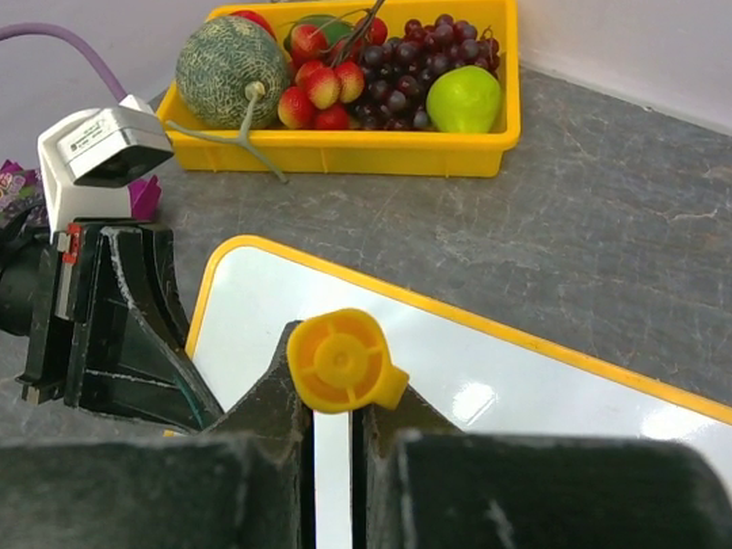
How far from the camera would you say the orange marker at [342, 363] is, in m? A rough figure will do. Number only. -> 0.09
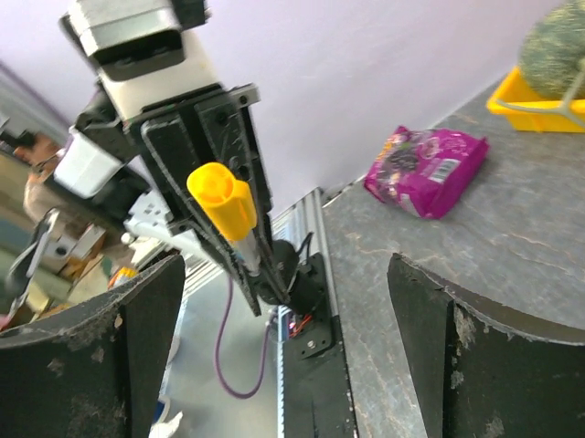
How far from the camera would you say the purple snack bag at [425, 168] is, in m? A rough figure will do. Number only. -> 0.52
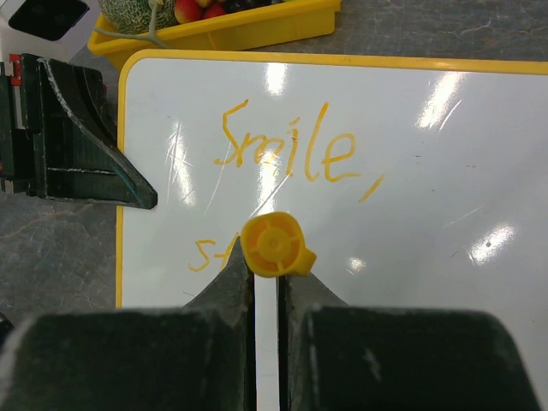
How far from the camera would you say the orange marker at [272, 244] is, in m? A rough figure will do. Number only. -> 0.09
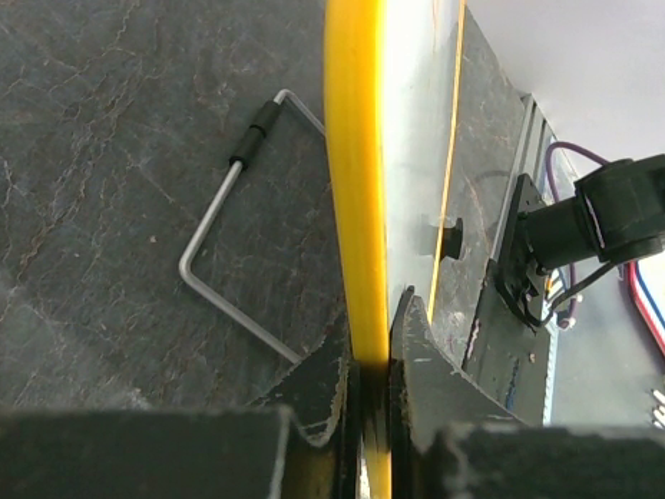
How far from the camera would you say the spot at [285, 267] is, in m? A rough figure will do. Number only. -> 0.30
